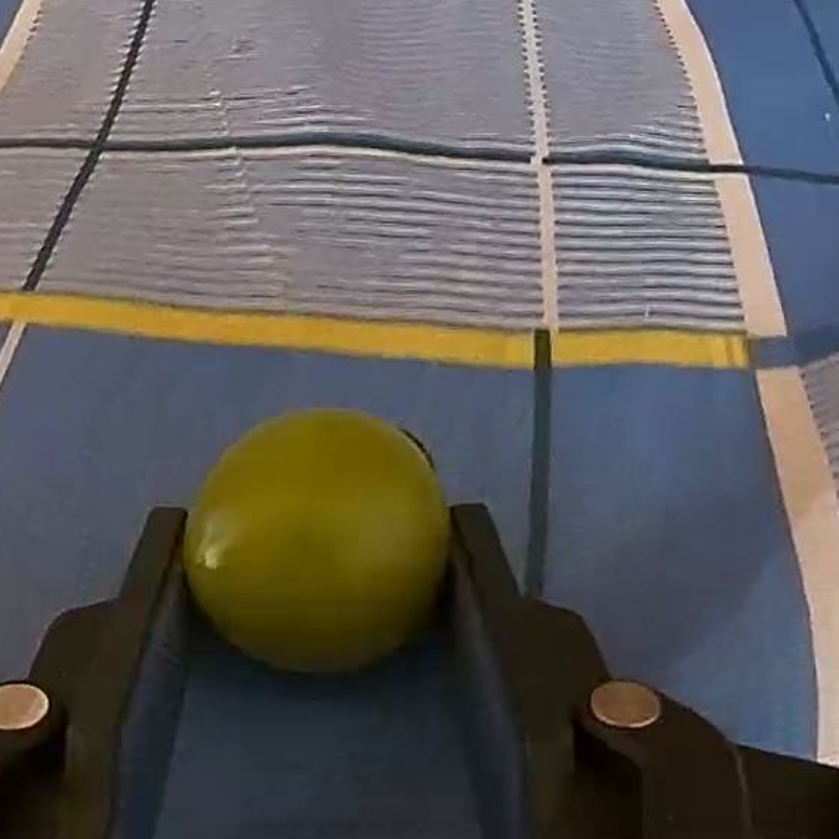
Operator: Does the green round fruit near 321,523 surpass 3 in in width?
Robot: no
Operator: What depth would a depth sensor at the camera report for the green round fruit near 321,523? Answer in inches. Roughly is fine.
Robot: Roughly 4 in.
